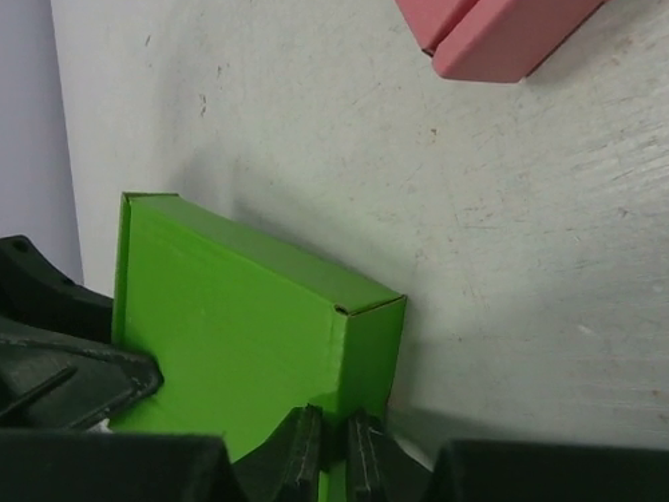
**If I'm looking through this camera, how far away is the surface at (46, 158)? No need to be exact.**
approximately 69 cm

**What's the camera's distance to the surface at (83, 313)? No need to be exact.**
approximately 25 cm

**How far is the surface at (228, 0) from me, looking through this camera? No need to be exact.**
approximately 22 cm

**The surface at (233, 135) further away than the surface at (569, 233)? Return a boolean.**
true

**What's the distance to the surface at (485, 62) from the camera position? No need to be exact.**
approximately 9 cm

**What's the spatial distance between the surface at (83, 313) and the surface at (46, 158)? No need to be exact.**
approximately 54 cm

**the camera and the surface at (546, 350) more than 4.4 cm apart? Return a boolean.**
true

